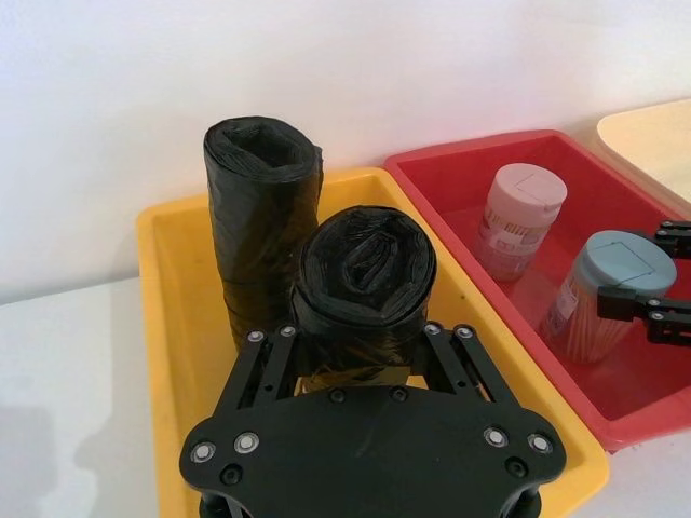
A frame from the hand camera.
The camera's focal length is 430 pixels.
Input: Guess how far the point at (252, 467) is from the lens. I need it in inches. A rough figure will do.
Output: 4 in
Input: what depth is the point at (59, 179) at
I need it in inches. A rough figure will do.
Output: 11 in
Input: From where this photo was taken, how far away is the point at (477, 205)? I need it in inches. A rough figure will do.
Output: 17 in
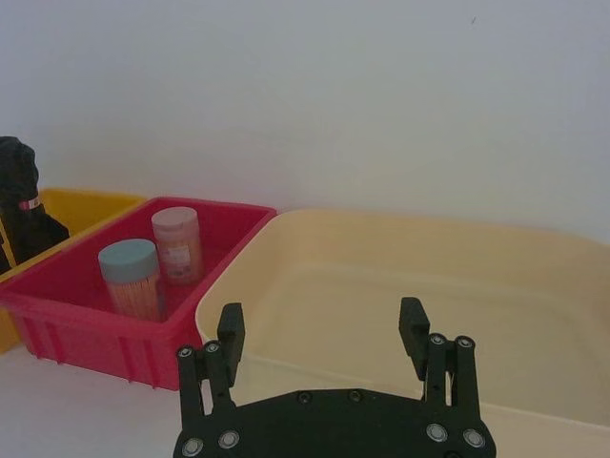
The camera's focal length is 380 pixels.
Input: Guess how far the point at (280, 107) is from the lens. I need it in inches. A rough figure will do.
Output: 17 in
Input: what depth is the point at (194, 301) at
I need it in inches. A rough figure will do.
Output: 12 in
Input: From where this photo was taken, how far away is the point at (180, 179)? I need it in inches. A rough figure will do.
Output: 20 in
